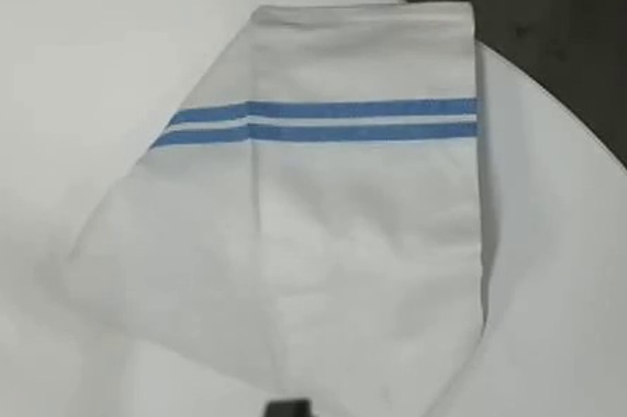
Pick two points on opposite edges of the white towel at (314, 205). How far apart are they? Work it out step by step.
True span: about 25.9 cm
Edges: (240, 380), (401, 3)
Span in the image = sqrt((401 - 240)^2 + (380 - 3)^2) = 410 px
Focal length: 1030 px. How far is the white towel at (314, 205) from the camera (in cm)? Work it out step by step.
Depth = focal length * true span / span in the image = 1030 * 25.9 / 410 = 65.1 cm
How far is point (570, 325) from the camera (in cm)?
67.4
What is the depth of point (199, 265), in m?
0.654
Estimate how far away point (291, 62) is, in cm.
62.8
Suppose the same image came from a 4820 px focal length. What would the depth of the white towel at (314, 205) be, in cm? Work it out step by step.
Depth = focal length * true span / span in the image = 4820 * 25.9 / 410 = 304.5 cm
